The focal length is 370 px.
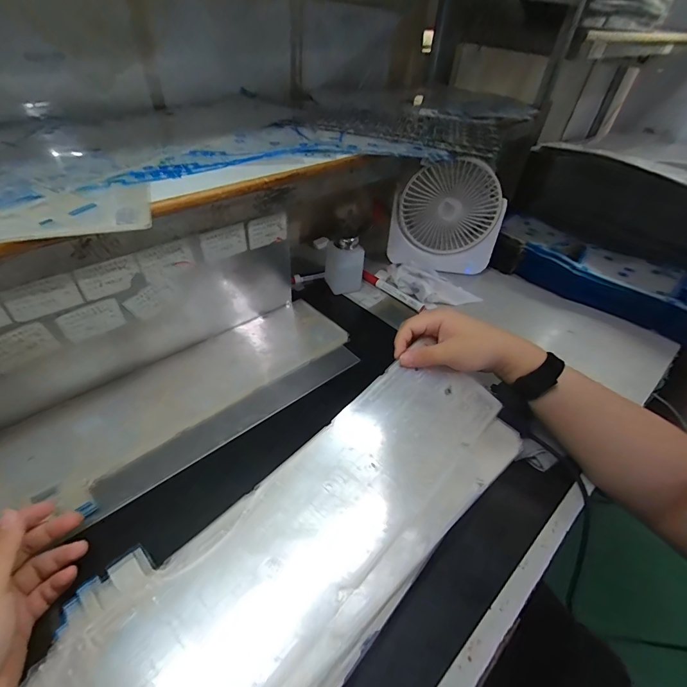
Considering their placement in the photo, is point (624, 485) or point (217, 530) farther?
point (624, 485)

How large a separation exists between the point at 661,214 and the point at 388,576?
0.788 m

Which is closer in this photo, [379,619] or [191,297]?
[379,619]

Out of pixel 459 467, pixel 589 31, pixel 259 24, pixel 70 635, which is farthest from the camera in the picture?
pixel 589 31

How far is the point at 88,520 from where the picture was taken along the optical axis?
0.344 m

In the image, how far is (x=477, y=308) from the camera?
657mm

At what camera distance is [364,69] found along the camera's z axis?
674 mm

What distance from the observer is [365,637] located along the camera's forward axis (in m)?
0.276

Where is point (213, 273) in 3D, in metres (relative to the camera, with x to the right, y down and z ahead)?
(-0.171, -0.092, 0.481)

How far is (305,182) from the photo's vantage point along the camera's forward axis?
1.249 ft

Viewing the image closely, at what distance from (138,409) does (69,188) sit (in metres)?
0.255

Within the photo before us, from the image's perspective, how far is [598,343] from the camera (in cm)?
60.3

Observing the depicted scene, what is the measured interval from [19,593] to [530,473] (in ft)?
1.602

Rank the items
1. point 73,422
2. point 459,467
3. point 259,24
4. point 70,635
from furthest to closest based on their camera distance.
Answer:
point 259,24 > point 73,422 > point 459,467 > point 70,635

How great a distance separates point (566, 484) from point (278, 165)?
45.7 cm

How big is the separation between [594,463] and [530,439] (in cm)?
6.6

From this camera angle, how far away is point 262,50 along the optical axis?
0.557 meters

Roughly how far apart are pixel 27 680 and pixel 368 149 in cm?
53.2

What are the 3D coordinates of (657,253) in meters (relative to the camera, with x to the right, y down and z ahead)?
(0.610, -0.175, 0.710)

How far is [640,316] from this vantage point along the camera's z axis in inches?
24.73

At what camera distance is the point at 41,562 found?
303 mm

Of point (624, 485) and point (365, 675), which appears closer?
point (365, 675)

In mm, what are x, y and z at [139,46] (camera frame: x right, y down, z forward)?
(-260, -377, 464)
